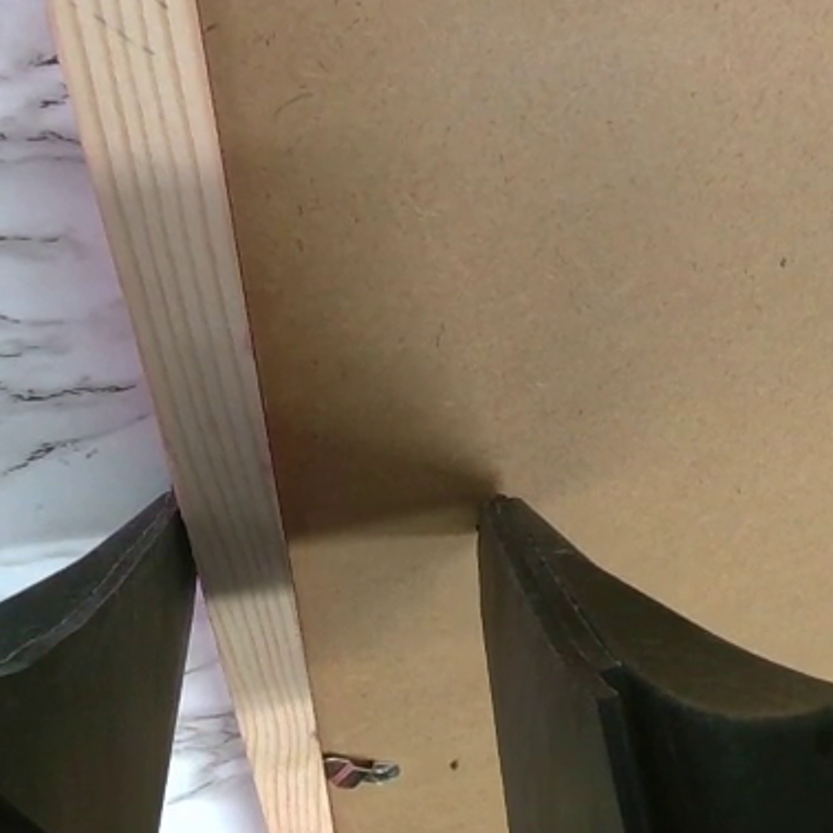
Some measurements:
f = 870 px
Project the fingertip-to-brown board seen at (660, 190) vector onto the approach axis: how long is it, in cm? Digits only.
2.4
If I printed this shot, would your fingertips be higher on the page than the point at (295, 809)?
yes
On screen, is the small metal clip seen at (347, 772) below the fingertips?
yes
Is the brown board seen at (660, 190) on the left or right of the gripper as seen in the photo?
right
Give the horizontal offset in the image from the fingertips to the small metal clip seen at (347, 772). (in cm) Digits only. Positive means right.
-0.3
